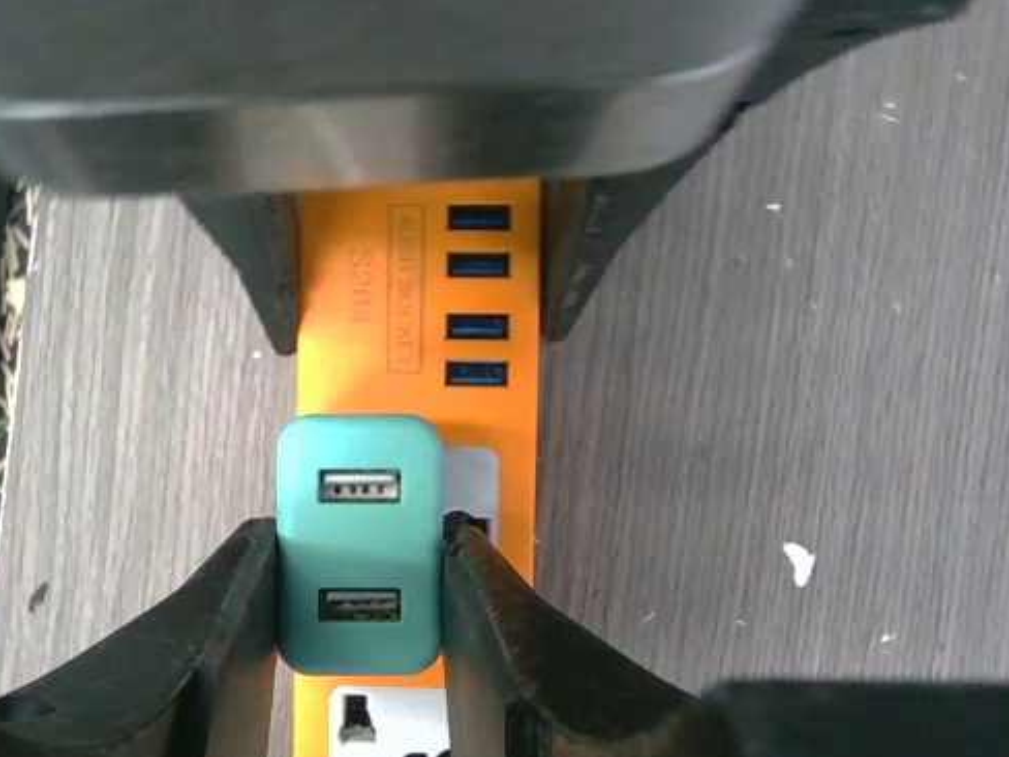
**i need the depth for the teal USB plug seen at x=358, y=464
Round it.**
The camera is 0.14 metres from the teal USB plug seen at x=358, y=464.

**What's the overall length of the teal USB plug seen at x=358, y=464? Round it.**
It measures roughly 0.04 metres.

**The teal USB plug seen at x=358, y=464 less wide than 0.06 metres?**
yes

**Judging from the image, how far is the power strip seen at x=420, y=253 from the teal USB plug seen at x=358, y=464? Round it.**
Somewhere around 0.06 metres.

